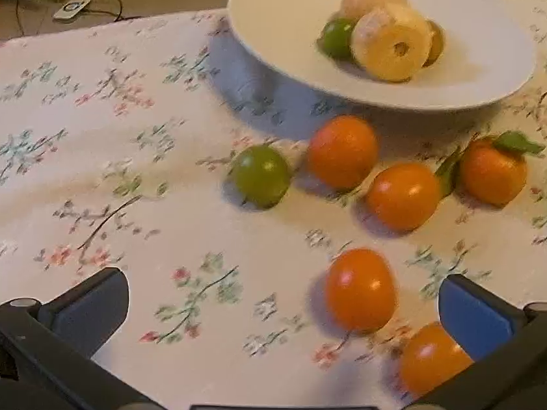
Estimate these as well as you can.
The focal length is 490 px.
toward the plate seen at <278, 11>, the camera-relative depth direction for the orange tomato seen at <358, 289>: farther
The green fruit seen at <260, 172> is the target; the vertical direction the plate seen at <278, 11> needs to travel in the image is down.
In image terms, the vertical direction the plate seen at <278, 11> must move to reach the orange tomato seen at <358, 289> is down.
